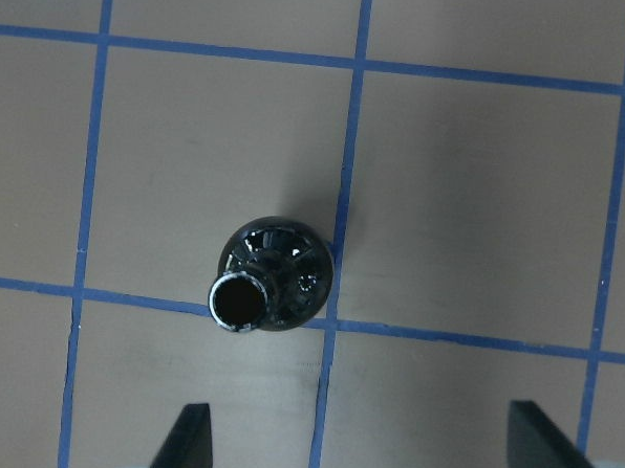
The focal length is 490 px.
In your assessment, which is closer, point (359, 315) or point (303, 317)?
point (303, 317)

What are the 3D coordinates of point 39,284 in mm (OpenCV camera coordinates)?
(-263, 48, 470)

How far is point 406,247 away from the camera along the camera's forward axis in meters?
0.45

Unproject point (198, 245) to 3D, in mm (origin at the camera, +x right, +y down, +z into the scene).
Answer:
(-107, 11, 458)

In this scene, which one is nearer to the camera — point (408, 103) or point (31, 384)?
point (408, 103)

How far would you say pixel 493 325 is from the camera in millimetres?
443

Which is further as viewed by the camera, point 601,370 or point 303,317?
point 601,370

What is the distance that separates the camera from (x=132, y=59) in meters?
0.46

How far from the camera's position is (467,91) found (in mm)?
438

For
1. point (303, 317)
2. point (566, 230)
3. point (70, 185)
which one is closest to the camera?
point (303, 317)

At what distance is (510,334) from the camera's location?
0.44 metres

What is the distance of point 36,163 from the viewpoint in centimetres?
46.6

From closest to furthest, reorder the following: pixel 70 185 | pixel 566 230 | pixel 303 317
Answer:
1. pixel 303 317
2. pixel 566 230
3. pixel 70 185

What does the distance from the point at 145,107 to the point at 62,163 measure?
0.10 metres

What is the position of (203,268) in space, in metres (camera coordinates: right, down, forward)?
(-0.102, 0.033, 0.459)

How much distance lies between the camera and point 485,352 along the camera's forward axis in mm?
444

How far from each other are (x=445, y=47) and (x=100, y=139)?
13.03 inches

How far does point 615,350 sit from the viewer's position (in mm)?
437

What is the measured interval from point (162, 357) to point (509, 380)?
1.069 feet

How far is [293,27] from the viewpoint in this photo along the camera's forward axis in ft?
1.46

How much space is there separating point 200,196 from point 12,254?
0.634 feet

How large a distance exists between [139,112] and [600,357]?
1.582 ft

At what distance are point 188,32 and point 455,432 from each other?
17.63 inches
